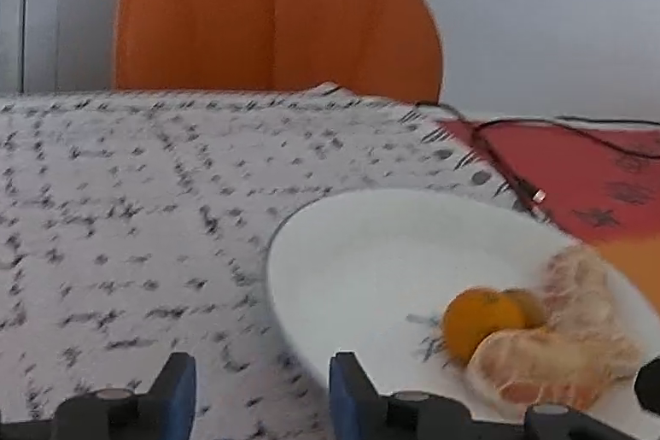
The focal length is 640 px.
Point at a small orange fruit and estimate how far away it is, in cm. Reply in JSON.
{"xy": [477, 311], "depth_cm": 27.7}
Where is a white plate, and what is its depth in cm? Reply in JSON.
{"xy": [364, 268], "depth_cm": 32.6}
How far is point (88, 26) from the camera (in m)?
1.637
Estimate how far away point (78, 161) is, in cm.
40.7
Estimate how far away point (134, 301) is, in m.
0.297
